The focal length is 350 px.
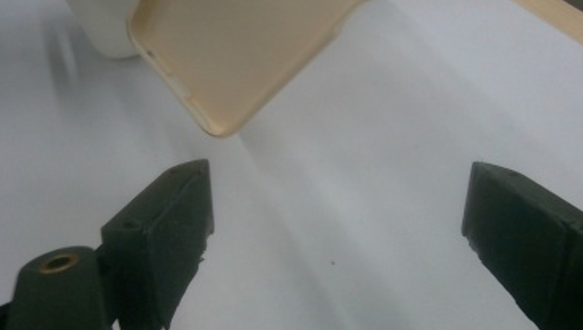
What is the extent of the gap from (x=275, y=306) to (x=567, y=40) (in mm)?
334

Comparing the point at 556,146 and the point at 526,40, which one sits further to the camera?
the point at 526,40

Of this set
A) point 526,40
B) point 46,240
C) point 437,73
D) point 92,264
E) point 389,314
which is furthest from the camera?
point 526,40

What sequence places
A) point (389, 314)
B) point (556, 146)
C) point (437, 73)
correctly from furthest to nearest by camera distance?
point (437, 73), point (556, 146), point (389, 314)

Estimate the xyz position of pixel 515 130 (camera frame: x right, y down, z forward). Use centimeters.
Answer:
(16.0, -2.4, 23.7)

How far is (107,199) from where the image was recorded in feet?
0.693

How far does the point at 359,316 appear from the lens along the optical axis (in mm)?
175

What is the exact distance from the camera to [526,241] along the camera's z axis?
73 millimetres

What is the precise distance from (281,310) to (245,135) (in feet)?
0.375

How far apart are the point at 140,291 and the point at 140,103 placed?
8.30 inches

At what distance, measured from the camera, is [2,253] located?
194mm

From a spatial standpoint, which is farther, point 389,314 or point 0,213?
point 0,213

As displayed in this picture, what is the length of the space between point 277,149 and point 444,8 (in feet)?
0.741

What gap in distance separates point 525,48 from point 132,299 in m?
0.344

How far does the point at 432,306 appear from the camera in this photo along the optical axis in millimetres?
176

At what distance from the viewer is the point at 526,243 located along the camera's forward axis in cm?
7.3

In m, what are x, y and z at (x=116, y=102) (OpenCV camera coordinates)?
(-0.125, -0.045, 0.252)

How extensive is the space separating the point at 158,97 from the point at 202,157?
0.216 feet

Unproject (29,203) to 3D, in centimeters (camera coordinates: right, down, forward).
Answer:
(-15.4, 2.3, 20.9)

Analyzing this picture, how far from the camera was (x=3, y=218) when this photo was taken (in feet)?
0.671

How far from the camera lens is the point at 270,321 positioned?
17.4 cm

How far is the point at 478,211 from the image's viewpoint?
0.090 metres

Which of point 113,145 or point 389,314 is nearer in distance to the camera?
point 389,314
